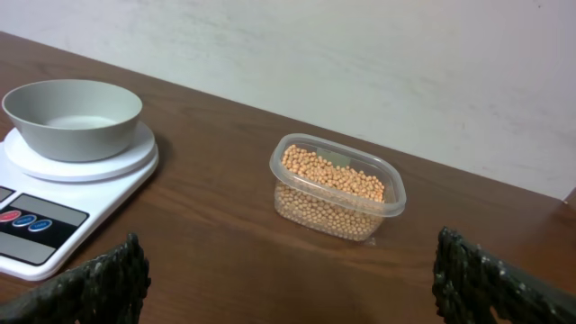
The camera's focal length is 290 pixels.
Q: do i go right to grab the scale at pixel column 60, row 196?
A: no
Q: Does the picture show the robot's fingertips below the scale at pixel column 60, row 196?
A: yes
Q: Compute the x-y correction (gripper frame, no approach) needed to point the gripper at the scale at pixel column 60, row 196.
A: left: 21.7 centimeters and down: 7.6 centimeters
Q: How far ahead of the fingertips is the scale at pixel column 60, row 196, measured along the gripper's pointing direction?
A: 16.5 centimeters
